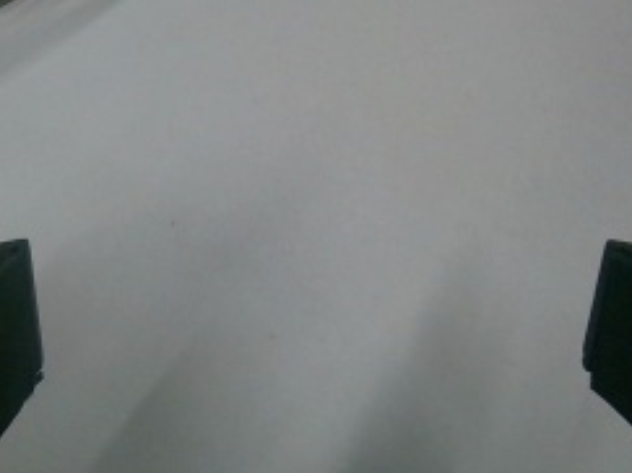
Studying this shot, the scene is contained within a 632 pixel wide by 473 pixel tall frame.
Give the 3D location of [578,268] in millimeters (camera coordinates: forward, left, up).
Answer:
(158, -69, -8)

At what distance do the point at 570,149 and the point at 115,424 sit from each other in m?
0.153

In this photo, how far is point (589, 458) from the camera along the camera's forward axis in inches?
5.11

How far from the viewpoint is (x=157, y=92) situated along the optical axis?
170mm

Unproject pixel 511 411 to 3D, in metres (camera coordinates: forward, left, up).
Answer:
(0.133, -0.043, -0.039)

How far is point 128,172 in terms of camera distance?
152 millimetres

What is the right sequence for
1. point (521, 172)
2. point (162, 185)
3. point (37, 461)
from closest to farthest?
1. point (37, 461)
2. point (162, 185)
3. point (521, 172)

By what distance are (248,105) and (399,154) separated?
4.8 cm

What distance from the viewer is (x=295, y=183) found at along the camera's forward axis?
0.159m

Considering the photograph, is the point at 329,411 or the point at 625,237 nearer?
the point at 329,411

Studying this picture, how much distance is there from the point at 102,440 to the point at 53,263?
45 millimetres

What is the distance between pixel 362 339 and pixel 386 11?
0.130 metres

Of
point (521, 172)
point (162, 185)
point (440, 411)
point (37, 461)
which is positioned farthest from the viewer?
point (521, 172)

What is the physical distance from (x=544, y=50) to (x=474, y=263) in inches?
3.94

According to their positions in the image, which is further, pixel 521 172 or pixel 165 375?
pixel 521 172

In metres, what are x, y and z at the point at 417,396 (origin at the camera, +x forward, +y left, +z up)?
(0.131, -0.022, -0.036)

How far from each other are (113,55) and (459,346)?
136 millimetres

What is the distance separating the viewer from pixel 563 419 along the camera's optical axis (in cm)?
13.4

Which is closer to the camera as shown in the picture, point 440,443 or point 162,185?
point 440,443

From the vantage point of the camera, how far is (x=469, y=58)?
200 millimetres

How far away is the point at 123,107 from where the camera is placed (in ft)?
0.540

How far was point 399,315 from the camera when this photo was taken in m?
0.142

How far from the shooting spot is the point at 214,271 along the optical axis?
0.140 meters
